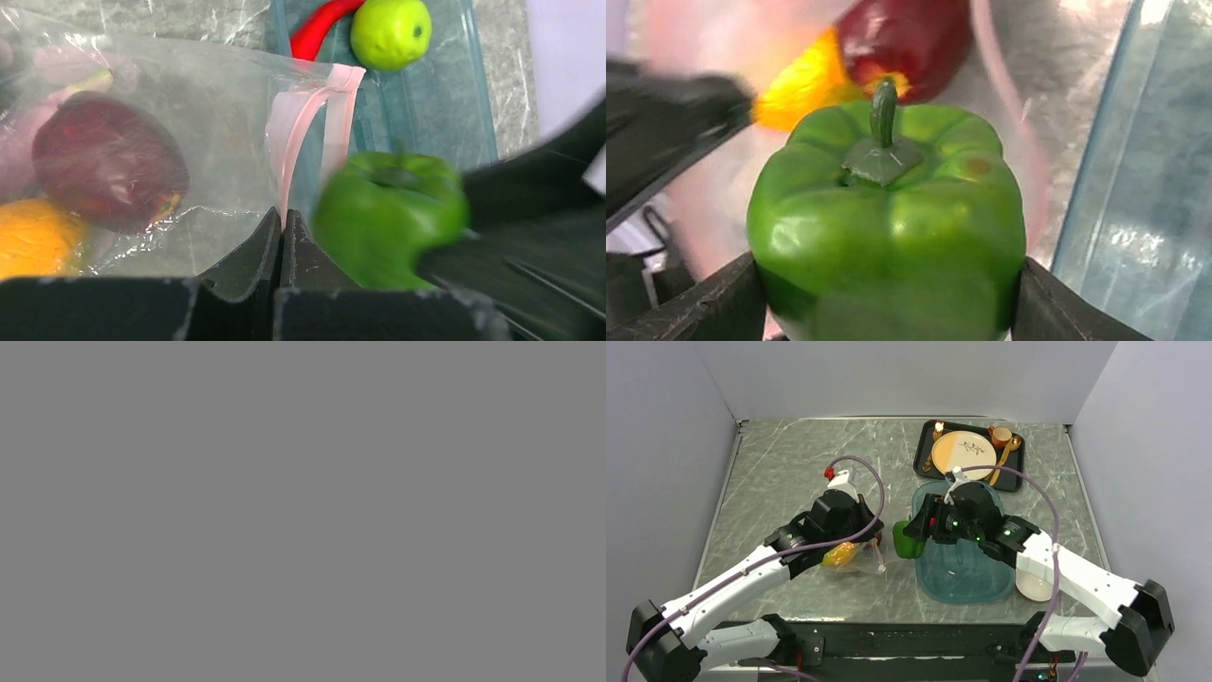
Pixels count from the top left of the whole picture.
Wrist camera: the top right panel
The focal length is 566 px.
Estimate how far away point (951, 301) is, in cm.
12.7
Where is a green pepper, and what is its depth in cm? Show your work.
Pixel: (884, 247)
Endpoints: (750, 240), (1026, 251)
Apparent size = √((1026 - 750)² + (251 - 240)²) = 276 px
Physical size ≈ 6.4 cm
Depth = focal length × physical size / apparent size = 566 × 6.4 / 276 = 13.1 cm
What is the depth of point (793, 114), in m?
0.324
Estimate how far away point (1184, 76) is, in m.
0.267
